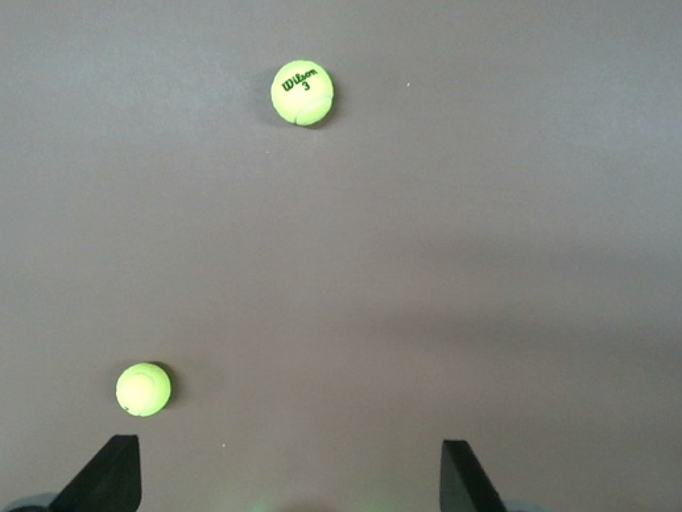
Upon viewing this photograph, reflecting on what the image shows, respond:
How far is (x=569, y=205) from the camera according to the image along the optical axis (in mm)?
633

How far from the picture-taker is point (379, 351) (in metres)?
0.67

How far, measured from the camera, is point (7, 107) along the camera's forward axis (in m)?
0.61

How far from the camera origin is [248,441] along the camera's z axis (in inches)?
27.48

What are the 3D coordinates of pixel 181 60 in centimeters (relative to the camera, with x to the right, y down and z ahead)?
(-18.9, -23.1, 60.4)

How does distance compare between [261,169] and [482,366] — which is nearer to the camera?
[261,169]

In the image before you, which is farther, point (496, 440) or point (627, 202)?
point (496, 440)

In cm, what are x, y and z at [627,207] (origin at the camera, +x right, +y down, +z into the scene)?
(34.8, -5.8, 63.3)

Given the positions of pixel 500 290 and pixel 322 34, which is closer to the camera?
pixel 322 34

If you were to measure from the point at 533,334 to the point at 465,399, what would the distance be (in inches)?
4.87

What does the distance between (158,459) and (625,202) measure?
2.313 feet

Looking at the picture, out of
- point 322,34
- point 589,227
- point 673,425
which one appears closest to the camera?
point 322,34

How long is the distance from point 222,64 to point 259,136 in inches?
3.66

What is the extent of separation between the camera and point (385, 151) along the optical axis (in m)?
0.62

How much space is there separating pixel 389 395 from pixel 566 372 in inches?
9.19

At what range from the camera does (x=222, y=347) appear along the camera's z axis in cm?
67.2

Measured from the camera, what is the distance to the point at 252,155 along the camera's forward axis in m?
0.62

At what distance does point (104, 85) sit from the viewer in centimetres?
61.0

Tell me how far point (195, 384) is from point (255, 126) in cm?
35.0

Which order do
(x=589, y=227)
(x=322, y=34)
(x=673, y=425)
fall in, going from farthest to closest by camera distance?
(x=673, y=425) → (x=589, y=227) → (x=322, y=34)

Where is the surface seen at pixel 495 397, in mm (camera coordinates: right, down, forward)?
(206, 190, 681)

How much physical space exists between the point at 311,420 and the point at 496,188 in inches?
15.25

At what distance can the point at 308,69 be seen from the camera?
1.824 feet
